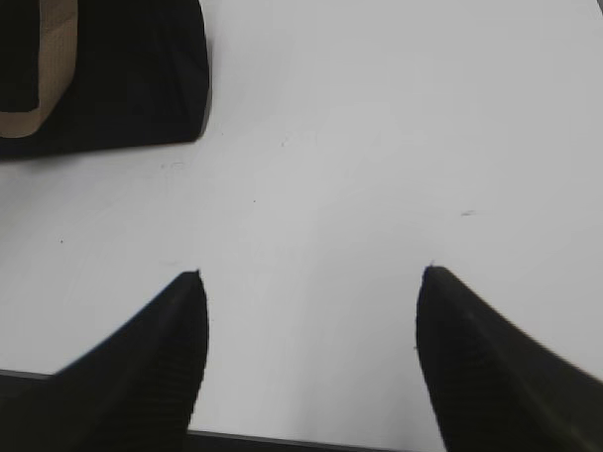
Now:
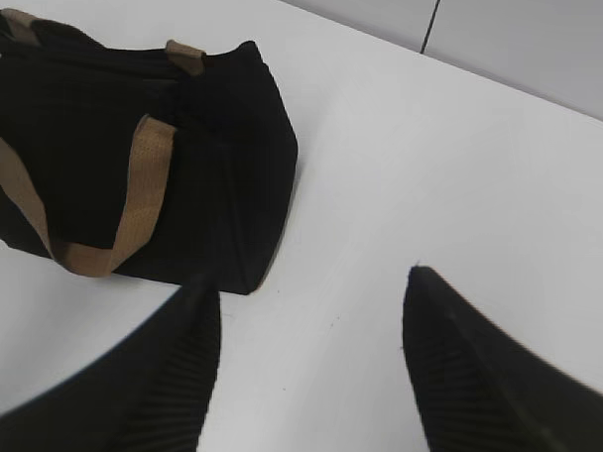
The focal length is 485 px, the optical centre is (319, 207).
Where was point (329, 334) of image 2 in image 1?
[284, 151]
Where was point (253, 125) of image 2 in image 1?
out of view
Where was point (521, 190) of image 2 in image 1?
[414, 16]
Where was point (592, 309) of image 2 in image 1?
[504, 76]
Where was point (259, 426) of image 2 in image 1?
[239, 236]
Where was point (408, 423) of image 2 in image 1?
[380, 194]
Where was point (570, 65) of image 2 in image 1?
out of view
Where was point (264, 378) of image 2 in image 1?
[231, 199]
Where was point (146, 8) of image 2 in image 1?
out of view
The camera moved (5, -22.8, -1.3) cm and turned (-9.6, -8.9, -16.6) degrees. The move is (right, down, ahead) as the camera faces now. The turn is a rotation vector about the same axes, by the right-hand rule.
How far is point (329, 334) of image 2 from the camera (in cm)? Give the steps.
Match in image 1: (284, 151)
Lens distortion: small
Without the rotation = (284, 151) rotated by (9.6, 8.9, 16.6) degrees = (389, 70)
Shift in y = 70 - 334 = -264 px
Pixels from centre = 70 - 207 = -137 px
Depth = (focal length * move down - pixels from centre * move ahead) / shift = (485 * (-22.8) - (-137) * (-1.3)) / (-264) = (-11058 - 178.1) / (-264) = -11236.1 / (-264) = 42.6 cm
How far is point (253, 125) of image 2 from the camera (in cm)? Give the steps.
Match in image 1: out of view, so can't triangulate
Depth ≈ 35.7 cm
